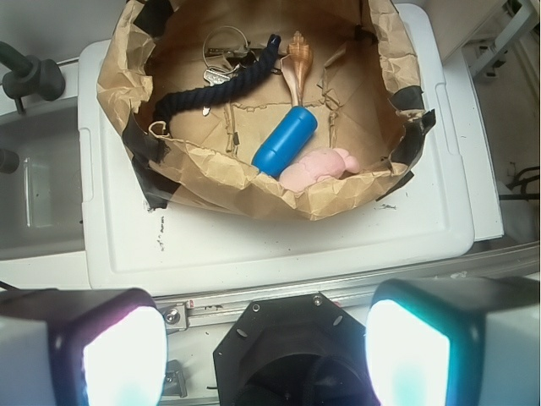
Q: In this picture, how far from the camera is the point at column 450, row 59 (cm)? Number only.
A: 30.8
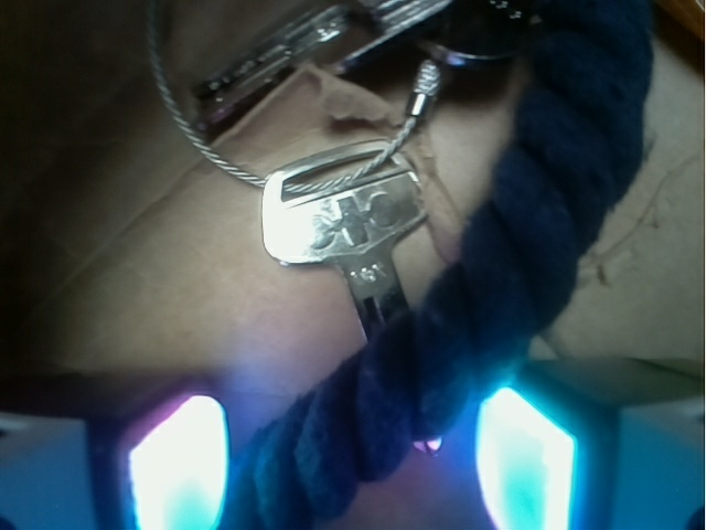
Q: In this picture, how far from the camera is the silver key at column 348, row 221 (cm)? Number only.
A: 6.4
